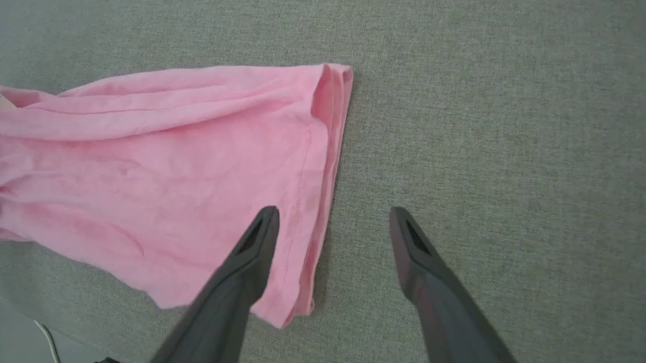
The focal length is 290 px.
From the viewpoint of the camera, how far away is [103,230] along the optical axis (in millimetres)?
213

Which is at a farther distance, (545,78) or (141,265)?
(141,265)

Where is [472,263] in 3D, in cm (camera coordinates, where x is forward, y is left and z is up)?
(16.0, -8.4, -4.6)

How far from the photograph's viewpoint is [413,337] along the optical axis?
16.2cm

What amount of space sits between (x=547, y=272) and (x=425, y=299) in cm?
12.2

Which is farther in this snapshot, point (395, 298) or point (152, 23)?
point (152, 23)

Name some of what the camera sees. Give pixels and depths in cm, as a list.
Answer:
- garment [166,168]: 20.7 cm

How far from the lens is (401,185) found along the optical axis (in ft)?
0.578

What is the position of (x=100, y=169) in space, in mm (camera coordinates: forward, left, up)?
(218, 165, 9)

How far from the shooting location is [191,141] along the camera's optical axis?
20.7cm

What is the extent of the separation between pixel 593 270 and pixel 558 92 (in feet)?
0.343

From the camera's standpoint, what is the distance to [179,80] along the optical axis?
21.6 centimetres

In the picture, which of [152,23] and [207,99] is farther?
[152,23]

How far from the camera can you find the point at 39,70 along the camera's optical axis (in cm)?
28.5

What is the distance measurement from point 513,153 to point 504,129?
0.016 metres

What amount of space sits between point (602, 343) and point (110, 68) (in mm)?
399

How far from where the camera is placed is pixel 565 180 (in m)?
0.155

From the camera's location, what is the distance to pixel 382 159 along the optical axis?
0.182 metres
